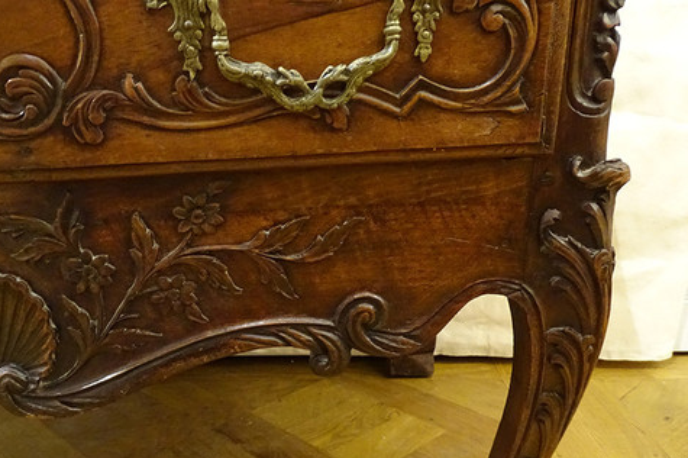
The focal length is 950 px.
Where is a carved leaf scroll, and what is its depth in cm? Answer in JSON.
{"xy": [157, 267], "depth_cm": 81.0}
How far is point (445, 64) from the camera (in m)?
0.742
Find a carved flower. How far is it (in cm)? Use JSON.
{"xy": [178, 296], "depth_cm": 82.3}
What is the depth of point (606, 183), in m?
0.780
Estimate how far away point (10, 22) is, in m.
0.716
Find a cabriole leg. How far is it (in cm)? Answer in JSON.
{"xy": [545, 376], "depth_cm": 87.1}
